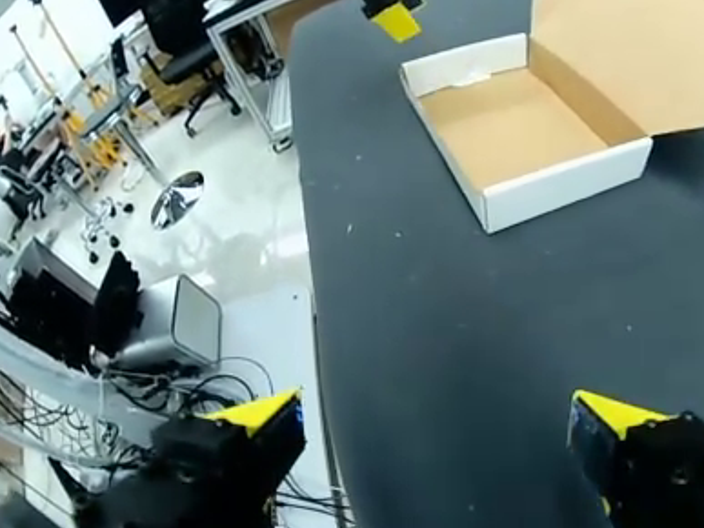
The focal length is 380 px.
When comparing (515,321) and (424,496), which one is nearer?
(424,496)

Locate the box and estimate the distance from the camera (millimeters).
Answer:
(526, 132), 295 millimeters

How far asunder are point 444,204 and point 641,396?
196 millimetres

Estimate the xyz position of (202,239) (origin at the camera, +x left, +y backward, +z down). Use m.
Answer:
(0.688, -1.652, -0.105)

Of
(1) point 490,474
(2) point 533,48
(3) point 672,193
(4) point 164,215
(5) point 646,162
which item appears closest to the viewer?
(1) point 490,474

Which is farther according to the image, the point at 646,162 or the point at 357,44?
the point at 357,44

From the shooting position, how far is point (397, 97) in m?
0.384

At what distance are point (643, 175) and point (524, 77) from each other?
17.3 centimetres

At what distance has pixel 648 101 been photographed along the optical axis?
7.96 inches

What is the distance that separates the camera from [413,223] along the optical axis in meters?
0.285

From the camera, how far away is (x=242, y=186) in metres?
1.747

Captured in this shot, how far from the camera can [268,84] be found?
7.152 feet

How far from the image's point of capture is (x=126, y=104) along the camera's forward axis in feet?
4.424

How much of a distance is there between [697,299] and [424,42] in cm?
44.2

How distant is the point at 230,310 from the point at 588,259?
3.674ft

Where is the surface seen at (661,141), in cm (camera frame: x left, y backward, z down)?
(-26.9, -24.3, -11.1)

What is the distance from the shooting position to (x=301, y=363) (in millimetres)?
1011

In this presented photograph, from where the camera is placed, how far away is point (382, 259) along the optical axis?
0.276 m
